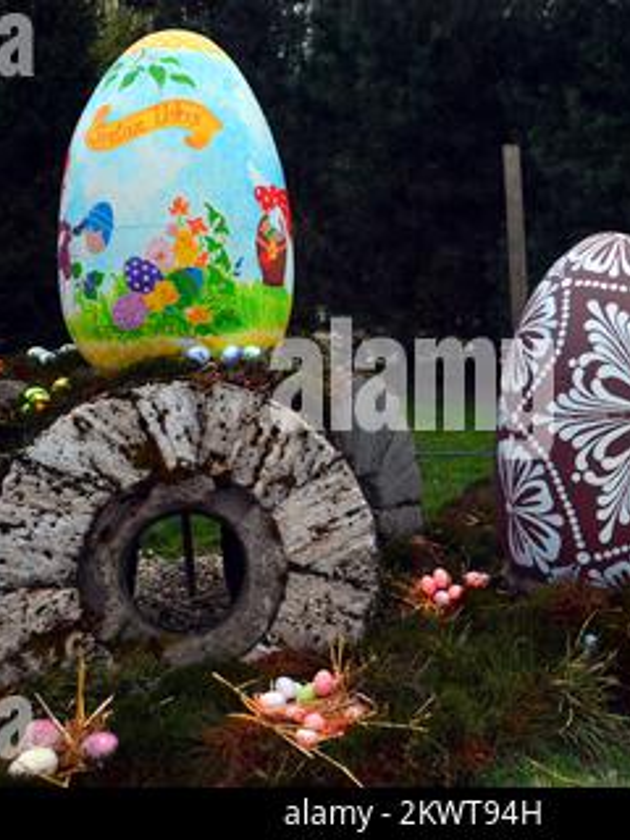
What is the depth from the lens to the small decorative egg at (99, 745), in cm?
303.5
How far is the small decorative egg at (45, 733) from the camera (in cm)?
309.0
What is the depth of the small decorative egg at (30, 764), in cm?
295.9
